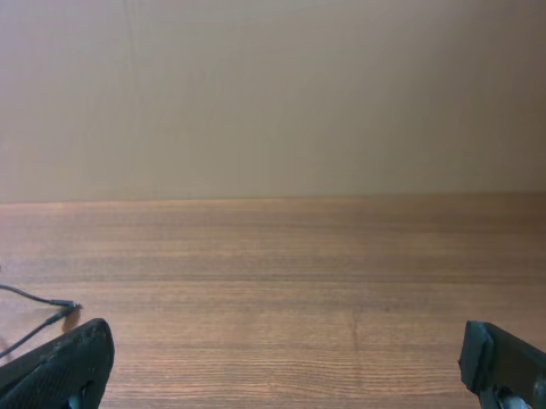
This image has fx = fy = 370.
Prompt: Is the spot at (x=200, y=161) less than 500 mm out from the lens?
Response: no

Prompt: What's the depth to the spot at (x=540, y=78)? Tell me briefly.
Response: The camera is separated from the spot at (x=540, y=78) by 541 mm.

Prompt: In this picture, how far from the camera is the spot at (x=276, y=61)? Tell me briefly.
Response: In camera coordinates, the spot at (x=276, y=61) has a depth of 545 mm.

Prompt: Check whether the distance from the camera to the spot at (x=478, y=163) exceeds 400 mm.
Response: yes

